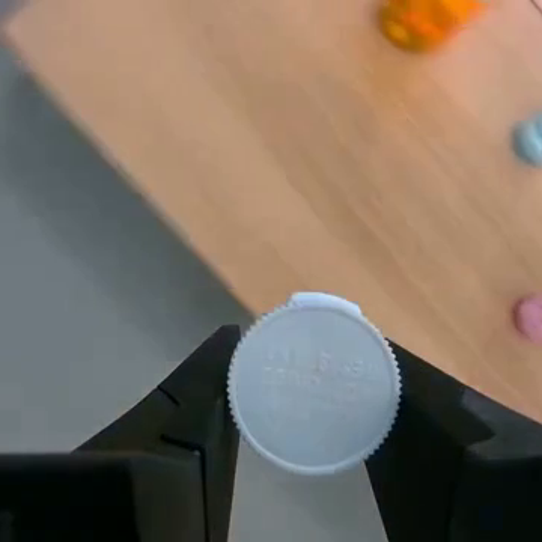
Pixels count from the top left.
Q: From the viewpoint of the camera, is the orange bottle located at <410, 27> to the right or left of the white cap located at <313, 371>?
A: right
Q: To get the white cap located at <313, 371> to the orange bottle located at <410, 27>, which way does it have to go in the frame: down or up?
A: up
Q: Is the white cap located at <313, 371> narrow enough for the fingers, given they open to 0.01m? Write 1 for yes and 0 for no.
A: 0
Q: Look at the white cap located at <313, 371>. Is the orange bottle located at <410, 27> closer to the camera than that, or farther?
A: farther
